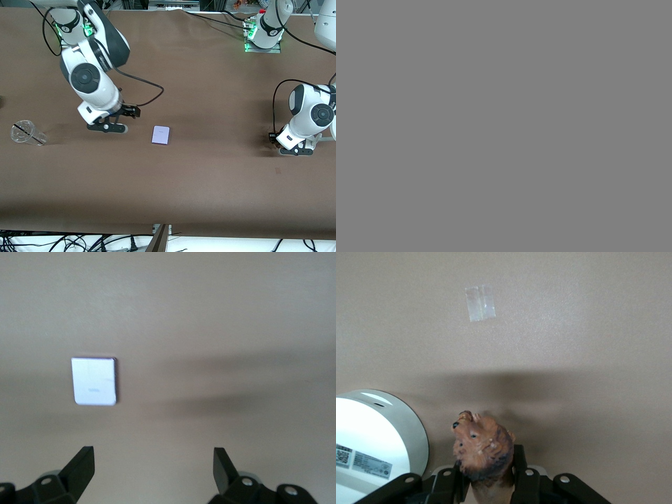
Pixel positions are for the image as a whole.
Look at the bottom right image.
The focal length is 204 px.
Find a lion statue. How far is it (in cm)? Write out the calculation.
Location: (483, 447)
Edges: (455, 457), (513, 457)
Size in pixels = 513 - 455 = 58 px
Actual size ≈ 3.5 cm
Distance from the camera = focal length · actual size / size in pixels = 204 · 3.5 / 58 = 12.3 cm
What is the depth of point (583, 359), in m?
0.180
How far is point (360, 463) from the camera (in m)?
0.175
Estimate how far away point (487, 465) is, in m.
0.111
